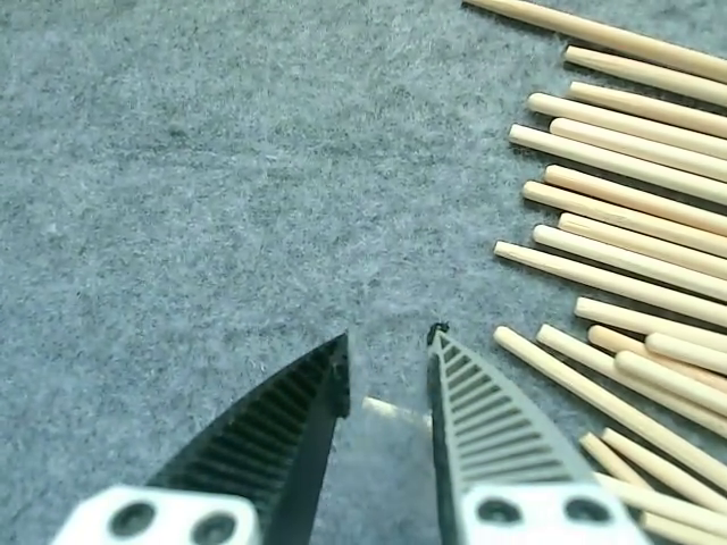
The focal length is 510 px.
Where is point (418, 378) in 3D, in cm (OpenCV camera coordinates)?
(1.7, 3.3, 15.7)

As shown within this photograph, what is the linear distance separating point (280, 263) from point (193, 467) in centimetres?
9.3

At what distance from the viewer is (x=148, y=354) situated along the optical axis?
6.93 inches

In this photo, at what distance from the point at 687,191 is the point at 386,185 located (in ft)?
0.29

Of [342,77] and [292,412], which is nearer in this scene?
[292,412]

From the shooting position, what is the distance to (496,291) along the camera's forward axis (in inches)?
6.21

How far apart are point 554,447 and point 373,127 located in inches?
4.78

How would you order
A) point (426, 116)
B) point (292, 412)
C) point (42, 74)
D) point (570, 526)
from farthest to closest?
point (42, 74) → point (426, 116) → point (292, 412) → point (570, 526)

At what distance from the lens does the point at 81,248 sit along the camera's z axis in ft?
0.62

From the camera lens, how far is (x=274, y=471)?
8.9cm

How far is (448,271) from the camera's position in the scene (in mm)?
162

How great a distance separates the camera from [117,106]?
196 mm

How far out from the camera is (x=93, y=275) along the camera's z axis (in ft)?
0.61

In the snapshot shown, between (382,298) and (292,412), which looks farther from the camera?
(382,298)

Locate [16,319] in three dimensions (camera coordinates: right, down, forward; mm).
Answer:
(-127, 17, 188)

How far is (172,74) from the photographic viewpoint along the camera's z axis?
194 millimetres

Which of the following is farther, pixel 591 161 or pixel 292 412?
pixel 591 161

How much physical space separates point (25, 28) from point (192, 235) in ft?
0.41

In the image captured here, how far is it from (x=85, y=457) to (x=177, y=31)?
0.519 ft

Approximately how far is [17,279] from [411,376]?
5.90 inches

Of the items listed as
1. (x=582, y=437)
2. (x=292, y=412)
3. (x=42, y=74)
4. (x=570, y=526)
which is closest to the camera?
(x=570, y=526)

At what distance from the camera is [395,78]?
0.579 ft

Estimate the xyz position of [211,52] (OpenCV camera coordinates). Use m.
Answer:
(-0.056, -0.082, 0.193)
